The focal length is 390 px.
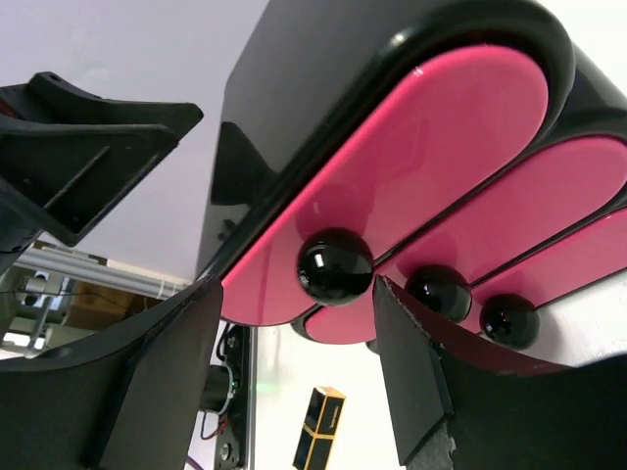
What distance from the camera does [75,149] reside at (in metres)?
0.205

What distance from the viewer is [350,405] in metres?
0.340

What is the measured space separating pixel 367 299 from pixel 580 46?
0.228 meters

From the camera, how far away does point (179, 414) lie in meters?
0.103

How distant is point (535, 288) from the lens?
20.0 centimetres

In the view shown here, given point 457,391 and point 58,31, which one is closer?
point 457,391

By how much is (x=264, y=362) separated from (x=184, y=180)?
0.325 m

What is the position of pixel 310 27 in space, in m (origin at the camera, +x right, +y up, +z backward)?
(-0.002, 0.089, -0.160)

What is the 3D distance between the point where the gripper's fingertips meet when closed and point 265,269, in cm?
2.6

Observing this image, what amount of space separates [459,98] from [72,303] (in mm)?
3553

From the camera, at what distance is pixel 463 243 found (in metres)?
0.165

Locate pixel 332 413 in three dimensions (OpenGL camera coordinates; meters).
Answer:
(0.017, -0.155, -0.342)

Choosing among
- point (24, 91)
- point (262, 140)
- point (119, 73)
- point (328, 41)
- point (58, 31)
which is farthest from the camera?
point (119, 73)

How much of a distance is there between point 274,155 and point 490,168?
77 millimetres

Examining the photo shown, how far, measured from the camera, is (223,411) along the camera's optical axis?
0.513 metres

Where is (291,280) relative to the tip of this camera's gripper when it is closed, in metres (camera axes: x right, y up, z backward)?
(-0.004, -0.002, -0.029)

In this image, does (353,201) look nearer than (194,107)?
Yes

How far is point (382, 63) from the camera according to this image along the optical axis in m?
0.102

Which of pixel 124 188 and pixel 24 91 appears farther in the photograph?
pixel 24 91

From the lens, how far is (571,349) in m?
0.206

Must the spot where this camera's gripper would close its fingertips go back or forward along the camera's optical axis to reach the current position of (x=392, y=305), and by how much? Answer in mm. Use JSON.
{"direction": "back", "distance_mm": 33}

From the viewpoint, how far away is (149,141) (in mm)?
210

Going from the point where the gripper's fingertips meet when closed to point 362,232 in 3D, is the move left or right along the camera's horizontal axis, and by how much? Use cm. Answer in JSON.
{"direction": "right", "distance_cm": 2.6}

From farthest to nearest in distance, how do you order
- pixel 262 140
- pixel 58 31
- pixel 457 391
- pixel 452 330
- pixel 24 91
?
pixel 58 31, pixel 24 91, pixel 262 140, pixel 452 330, pixel 457 391

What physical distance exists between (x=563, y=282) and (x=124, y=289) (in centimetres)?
79.3

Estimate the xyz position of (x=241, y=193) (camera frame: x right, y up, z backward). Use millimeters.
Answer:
(-31, 21, -167)

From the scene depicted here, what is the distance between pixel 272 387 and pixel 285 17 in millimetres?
400
